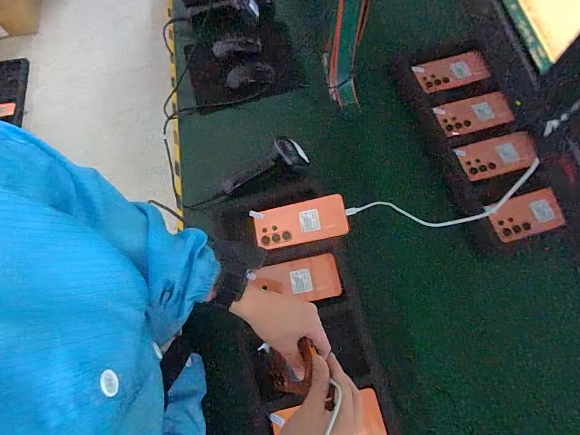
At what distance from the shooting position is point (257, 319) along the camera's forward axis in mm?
410

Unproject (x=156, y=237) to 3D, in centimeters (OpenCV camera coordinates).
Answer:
(-15.1, 2.2, 37.9)

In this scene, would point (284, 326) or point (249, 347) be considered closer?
point (284, 326)

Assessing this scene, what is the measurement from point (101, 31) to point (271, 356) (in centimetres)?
198.6

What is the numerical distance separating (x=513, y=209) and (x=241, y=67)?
63.6 cm

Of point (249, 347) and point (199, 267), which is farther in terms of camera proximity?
point (249, 347)

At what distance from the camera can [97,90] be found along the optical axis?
173.1cm

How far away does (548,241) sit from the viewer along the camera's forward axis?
0.59 meters

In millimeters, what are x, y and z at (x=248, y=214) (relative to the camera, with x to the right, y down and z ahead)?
(-78, -7, 634)

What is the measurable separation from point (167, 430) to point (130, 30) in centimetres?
202.2

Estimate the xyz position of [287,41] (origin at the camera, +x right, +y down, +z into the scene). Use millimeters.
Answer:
(-6, -399, 760)

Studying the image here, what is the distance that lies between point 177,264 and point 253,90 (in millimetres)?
494

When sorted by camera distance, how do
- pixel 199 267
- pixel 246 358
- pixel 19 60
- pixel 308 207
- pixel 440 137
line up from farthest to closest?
1. pixel 19 60
2. pixel 440 137
3. pixel 308 207
4. pixel 246 358
5. pixel 199 267

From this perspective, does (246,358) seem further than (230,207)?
No

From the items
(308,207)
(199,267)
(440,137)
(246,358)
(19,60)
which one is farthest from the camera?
(19,60)

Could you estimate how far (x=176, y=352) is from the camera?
54.3 cm

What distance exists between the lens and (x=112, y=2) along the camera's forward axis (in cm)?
178.6

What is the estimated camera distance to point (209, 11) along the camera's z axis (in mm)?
763

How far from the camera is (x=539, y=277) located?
56.6 centimetres

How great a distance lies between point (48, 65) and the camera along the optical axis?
5.501 feet

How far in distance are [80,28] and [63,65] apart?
22.7 centimetres

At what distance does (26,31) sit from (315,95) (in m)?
1.73

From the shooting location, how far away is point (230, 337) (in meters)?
0.56
